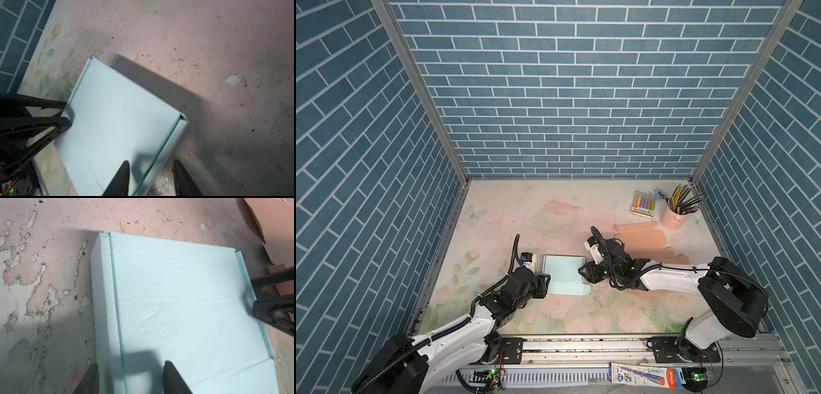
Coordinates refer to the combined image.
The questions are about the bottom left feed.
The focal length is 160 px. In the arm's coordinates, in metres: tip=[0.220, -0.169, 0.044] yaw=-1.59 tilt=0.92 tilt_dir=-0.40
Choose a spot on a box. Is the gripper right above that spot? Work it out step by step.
Box: pixel (180, 305)
Going straight down, the gripper lands at: (128, 370)
Offset right in the image ≈ 0.040 m
Offset up in the image ≈ 0.038 m
Image right, in the arm's axes = (cos(yaw), sin(yaw)) = (cos(-1.59), sin(-1.59)) = (-0.019, -1.000)
Image up, in the arm's axes = (-sin(yaw), cos(yaw)) = (1.000, -0.019)
Move = offset right * image right + offset up * image up = 0.040 * (-0.019, -1.000) + 0.038 * (1.000, -0.019) = (0.037, -0.041) m
Goal = tip + move = (0.220, -0.169) + (0.037, -0.041) = (0.257, -0.210) m
Distance to move = sqrt(0.037^2 + (-0.041)^2) = 0.055 m
Lined up (within 0.02 m)? 0.055 >= 0.02, so no
